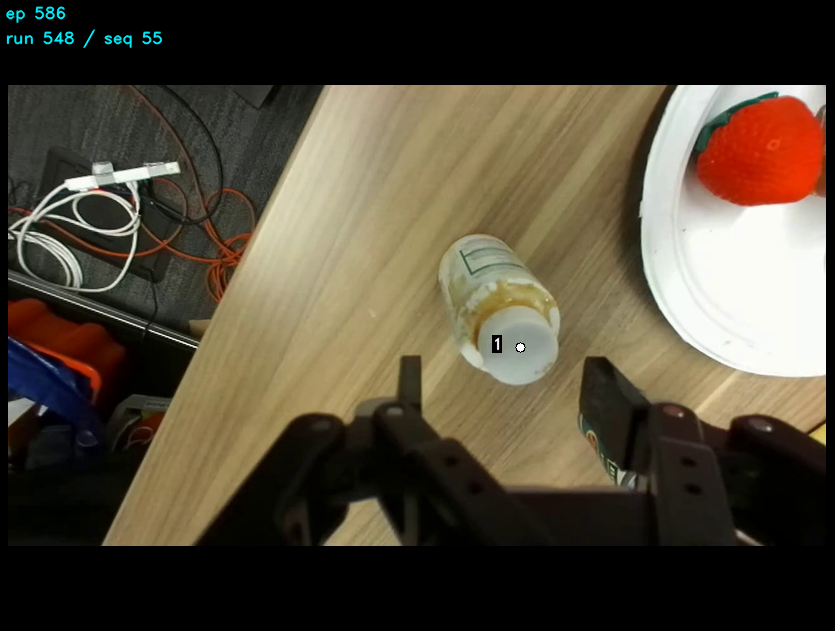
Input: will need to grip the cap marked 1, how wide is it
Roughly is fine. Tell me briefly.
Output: About 28 millimetres, judging by the image.
